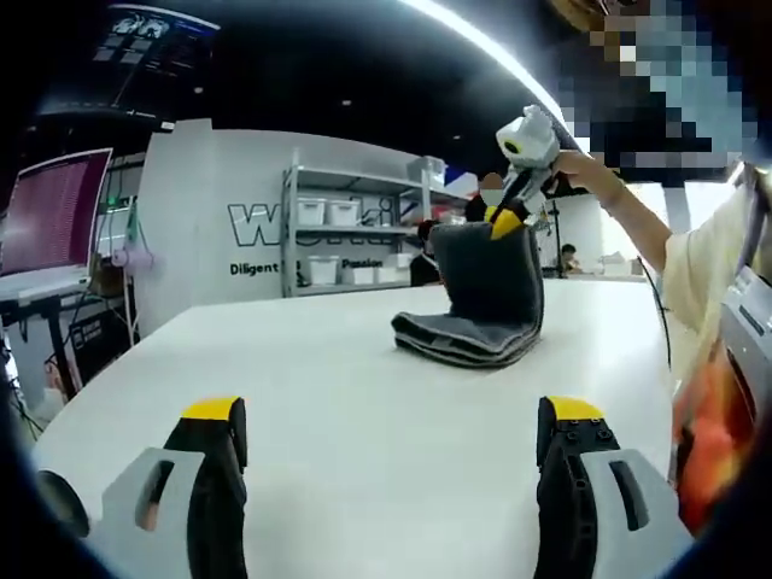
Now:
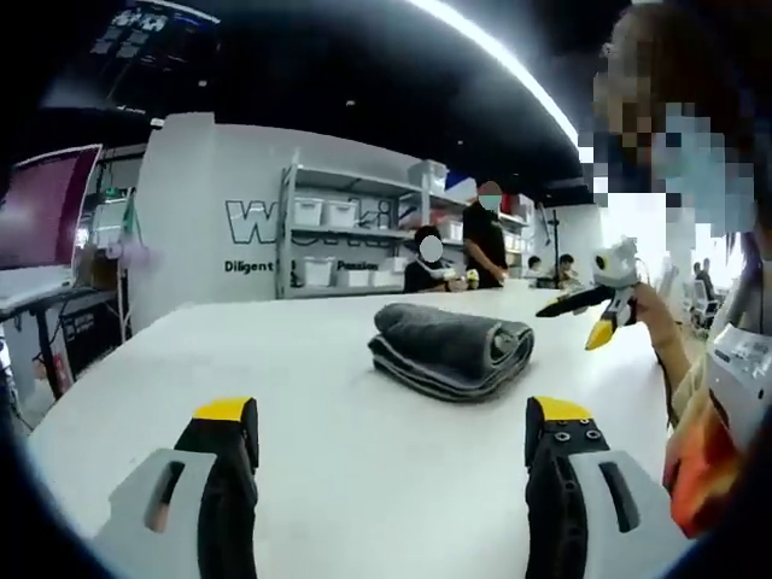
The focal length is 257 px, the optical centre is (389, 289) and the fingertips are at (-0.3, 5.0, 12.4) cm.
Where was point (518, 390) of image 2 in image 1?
[529, 367]
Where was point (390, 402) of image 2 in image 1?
[398, 389]
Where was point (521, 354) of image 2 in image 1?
[532, 336]
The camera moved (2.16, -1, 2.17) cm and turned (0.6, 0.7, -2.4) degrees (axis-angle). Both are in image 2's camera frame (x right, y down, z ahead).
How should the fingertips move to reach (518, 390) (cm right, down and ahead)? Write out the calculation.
Same point in image 1: (529, 367)
Lens distortion: too large to triangulate
Estimated depth ≈ 25.5 cm
Right of the camera ≈ 14.9 cm
Down from the camera ≈ 11.7 cm
From the fingertips = (right, down, depth) − fingertips = (14.9, 11.7, 25.5) − (-0.3, 5.0, 12.4) = (15.2, 6.7, 13.1) cm
Is that point where the fingertips would close? no
